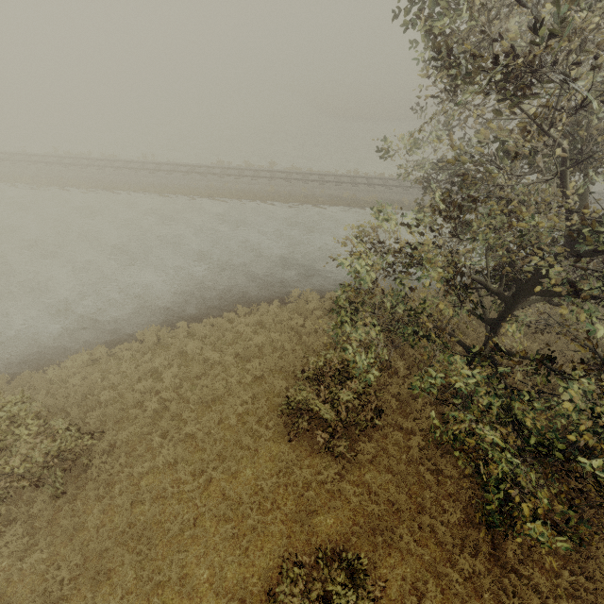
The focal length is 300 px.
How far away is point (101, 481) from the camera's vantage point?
8.62 m

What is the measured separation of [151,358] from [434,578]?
11489mm

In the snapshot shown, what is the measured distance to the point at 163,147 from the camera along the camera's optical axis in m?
33.2

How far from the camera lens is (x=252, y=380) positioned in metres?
11.8

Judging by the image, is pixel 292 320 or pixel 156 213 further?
pixel 156 213

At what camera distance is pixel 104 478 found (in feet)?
29.6

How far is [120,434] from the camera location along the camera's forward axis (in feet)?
31.6

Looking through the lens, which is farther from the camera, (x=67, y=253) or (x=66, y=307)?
(x=67, y=253)

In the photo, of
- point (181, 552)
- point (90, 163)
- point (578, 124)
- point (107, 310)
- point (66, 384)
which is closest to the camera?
point (578, 124)

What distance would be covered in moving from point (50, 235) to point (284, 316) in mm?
16728

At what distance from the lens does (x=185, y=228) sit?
2047 centimetres

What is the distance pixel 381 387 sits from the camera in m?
11.9

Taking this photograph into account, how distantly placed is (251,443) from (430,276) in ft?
24.3

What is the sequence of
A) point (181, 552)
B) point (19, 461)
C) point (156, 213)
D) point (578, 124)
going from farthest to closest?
point (156, 213) → point (181, 552) → point (19, 461) → point (578, 124)

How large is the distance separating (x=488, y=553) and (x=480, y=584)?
0.92 metres

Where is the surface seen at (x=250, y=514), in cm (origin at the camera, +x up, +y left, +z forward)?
(-603, 146, 856)

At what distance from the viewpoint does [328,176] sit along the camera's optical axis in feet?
88.0

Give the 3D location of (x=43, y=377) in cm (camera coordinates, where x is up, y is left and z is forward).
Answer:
(-283, 961, 1124)

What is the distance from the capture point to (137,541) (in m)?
7.84

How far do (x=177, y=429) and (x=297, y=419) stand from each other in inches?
163
